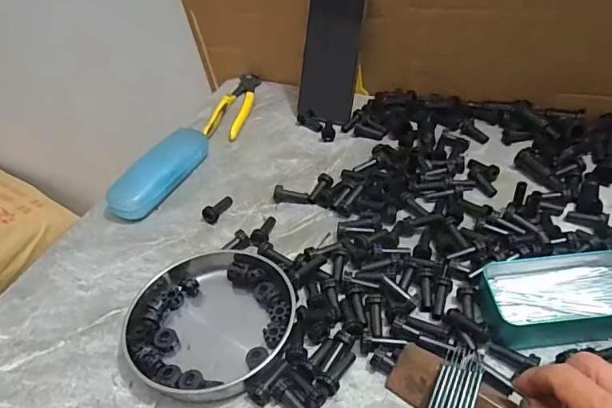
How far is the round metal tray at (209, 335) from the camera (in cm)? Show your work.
Opposite edges: (122, 326), (293, 325)
Real size parallel to the image plane: about 14.7 cm
Size in pixels = sqrt((293 - 122)^2 + (326 - 325)^2) = 171 px
Focal length: about 470 px
Depth = focal length * real size / size in pixels = 470 * 14.7 / 171 = 40.4 cm
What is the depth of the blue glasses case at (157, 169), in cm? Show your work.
Opposite edges: (113, 215), (199, 131)
Real size parallel to the image plane: about 13.9 cm
Size in pixels = sqrt((199 - 113)^2 + (215 - 131)^2) = 120 px
Depth = focal length * real size / size in pixels = 470 * 13.9 / 120 = 54.4 cm
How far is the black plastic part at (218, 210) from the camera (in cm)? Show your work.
Opposite edges: (228, 196), (205, 222)
Real size parallel to the image plane: about 3.8 cm
Size in pixels = sqrt((228 - 205)^2 + (222 - 196)^2) = 35 px
Depth = focal length * real size / size in pixels = 470 * 3.8 / 35 = 51.0 cm
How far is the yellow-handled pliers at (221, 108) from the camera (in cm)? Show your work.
Opposite edges: (245, 74), (209, 137)
Real size parallel to the image plane: about 10.2 cm
Size in pixels = sqrt((245 - 209)^2 + (137 - 74)^2) = 73 px
Depth = focal length * real size / size in pixels = 470 * 10.2 / 73 = 65.7 cm
